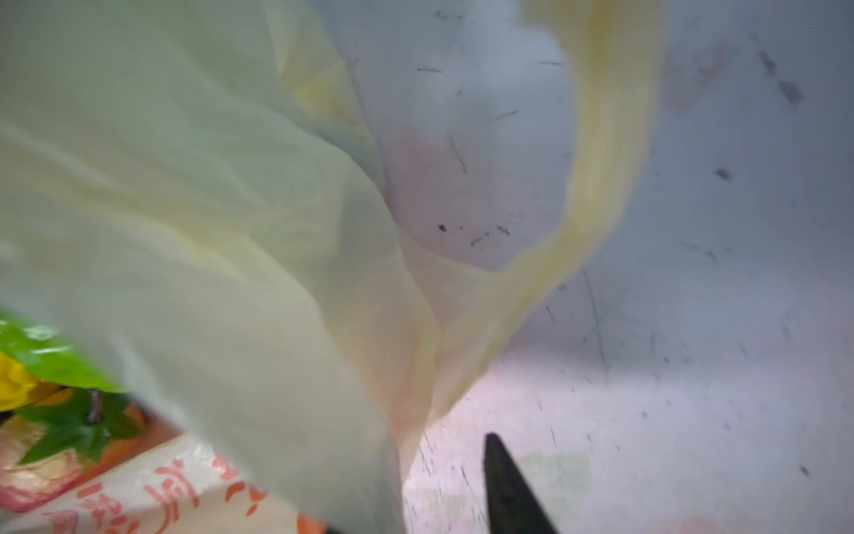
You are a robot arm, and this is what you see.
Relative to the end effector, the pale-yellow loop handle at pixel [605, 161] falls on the right.
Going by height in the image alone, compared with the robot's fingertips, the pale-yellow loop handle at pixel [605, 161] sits higher.
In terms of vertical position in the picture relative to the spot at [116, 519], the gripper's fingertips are further up.
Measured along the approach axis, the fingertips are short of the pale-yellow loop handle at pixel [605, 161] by 0.064 metres.
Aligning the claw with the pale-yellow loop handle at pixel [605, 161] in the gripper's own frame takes 0.069 metres right and 0.072 metres up.
